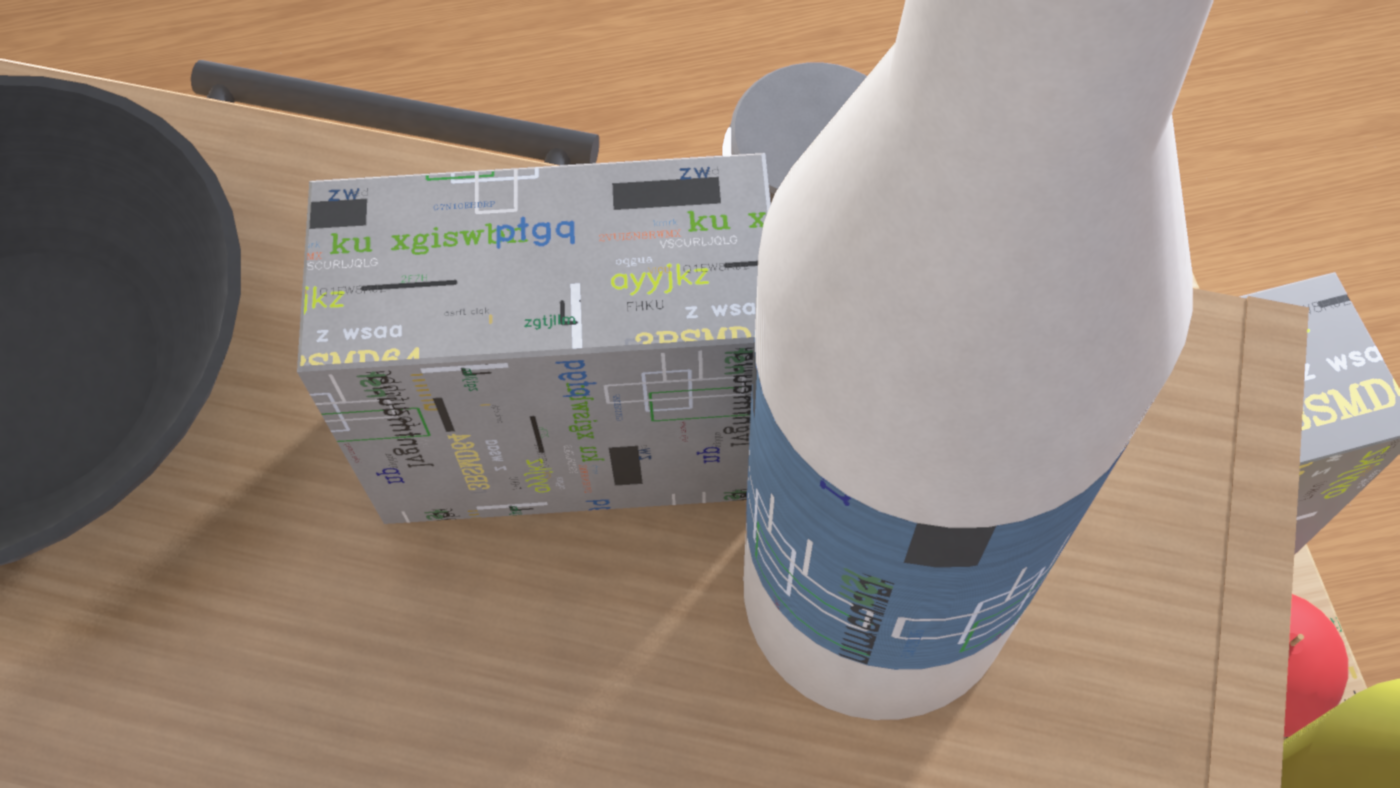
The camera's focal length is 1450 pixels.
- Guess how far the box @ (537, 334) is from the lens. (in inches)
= 10.5
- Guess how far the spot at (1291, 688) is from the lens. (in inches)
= 24.9
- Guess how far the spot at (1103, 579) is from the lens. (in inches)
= 12.8
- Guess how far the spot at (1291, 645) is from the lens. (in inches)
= 25.1
